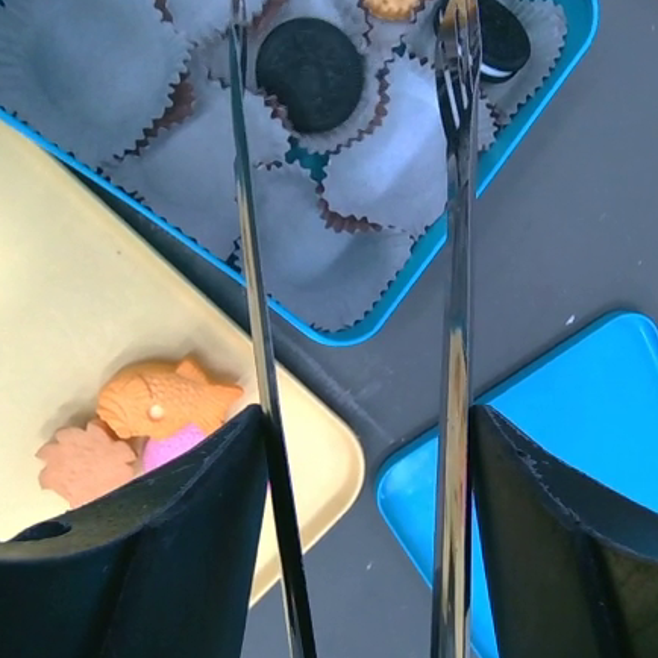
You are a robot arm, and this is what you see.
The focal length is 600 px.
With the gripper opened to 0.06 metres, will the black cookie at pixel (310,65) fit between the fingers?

Yes.

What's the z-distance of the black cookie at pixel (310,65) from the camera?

The black cookie at pixel (310,65) sits 0.254 metres from the camera.

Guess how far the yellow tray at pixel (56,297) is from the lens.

The yellow tray at pixel (56,297) lies at roughly 0.264 metres from the camera.

